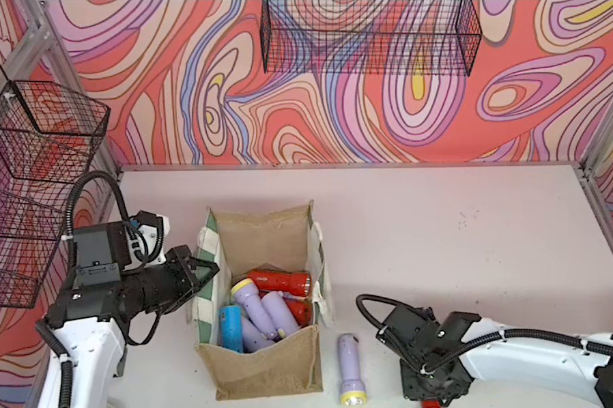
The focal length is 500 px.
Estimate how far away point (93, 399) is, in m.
0.476
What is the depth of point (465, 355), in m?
0.604
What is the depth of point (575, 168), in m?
1.243
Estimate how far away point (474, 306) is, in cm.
100.1
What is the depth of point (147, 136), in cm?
118.9
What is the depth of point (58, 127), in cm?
100.8
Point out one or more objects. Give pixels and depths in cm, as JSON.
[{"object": "blue flashlight", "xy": [231, 324], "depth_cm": 85.6}, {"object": "long purple flashlight", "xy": [272, 308], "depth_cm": 88.6}, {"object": "burlap tote bag", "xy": [260, 319], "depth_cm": 89.7}]
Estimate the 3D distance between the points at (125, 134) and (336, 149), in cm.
50.4
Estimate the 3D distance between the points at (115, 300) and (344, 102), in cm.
72.2
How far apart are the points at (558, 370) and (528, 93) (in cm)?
77.5
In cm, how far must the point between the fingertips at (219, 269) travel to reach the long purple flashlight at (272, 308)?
14.2
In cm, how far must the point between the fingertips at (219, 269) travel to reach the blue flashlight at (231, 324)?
11.8
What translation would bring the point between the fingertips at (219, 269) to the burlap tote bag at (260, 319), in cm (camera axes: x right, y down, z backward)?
5.1, 10.1, -10.2
